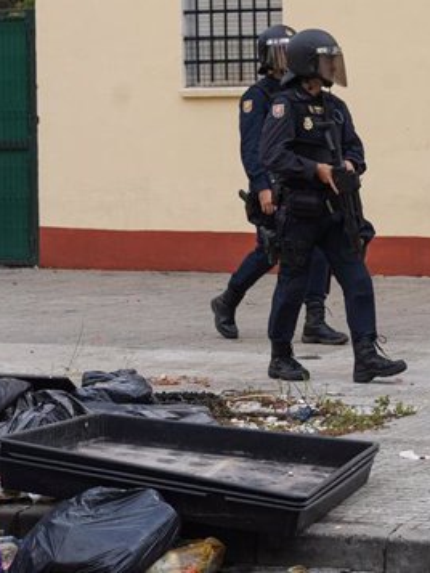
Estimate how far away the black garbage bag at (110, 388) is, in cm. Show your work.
Edge pixels: (76, 391), (153, 391)
Physical size ≈ 35.0 cm
Size in pixels = 153 - 76 = 77 px
Focal length ≈ 3220 px
Distance = focal length * physical size / size in pixels = 3220 * 35.0 / 77 = 1463.6 cm
